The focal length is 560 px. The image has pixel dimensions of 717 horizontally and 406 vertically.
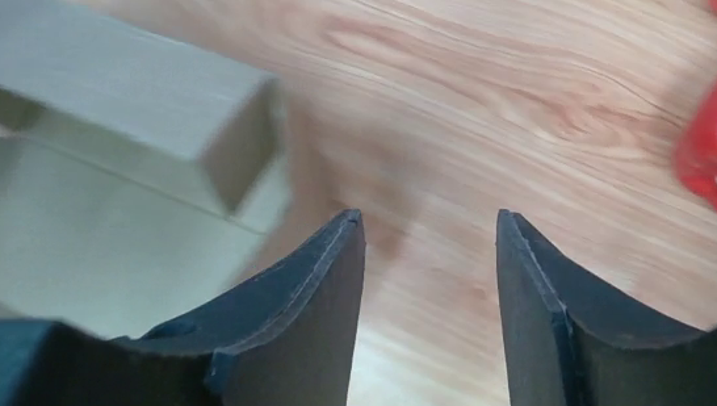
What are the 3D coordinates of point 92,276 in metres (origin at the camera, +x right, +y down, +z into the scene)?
(-0.145, 0.040, 0.335)

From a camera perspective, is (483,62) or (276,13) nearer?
(483,62)

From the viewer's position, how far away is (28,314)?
34.1 centimetres

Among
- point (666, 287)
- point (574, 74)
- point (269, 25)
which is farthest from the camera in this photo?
point (269, 25)

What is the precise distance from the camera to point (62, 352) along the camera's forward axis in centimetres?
3.9

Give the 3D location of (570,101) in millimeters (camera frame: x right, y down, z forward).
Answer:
(113, -53, 284)

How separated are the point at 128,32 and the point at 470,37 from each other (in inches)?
6.66

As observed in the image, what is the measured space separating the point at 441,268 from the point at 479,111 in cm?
8.6

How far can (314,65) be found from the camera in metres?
0.320

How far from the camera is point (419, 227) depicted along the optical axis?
0.971 feet

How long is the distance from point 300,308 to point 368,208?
21.6 cm

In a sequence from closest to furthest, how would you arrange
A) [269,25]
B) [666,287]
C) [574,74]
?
[666,287]
[574,74]
[269,25]

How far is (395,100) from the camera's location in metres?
0.307

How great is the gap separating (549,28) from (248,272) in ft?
0.688

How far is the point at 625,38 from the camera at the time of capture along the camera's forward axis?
281 mm

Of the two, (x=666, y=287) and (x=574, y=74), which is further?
(x=574, y=74)

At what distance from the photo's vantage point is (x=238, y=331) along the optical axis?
7.7 cm

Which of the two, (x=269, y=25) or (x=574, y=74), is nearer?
(x=574, y=74)

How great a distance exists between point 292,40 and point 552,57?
0.483 feet

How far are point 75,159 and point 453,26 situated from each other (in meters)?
0.231

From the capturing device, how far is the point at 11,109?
0.340 m

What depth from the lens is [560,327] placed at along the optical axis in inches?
2.98

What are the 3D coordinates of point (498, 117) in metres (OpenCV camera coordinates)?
(0.075, -0.046, 0.292)
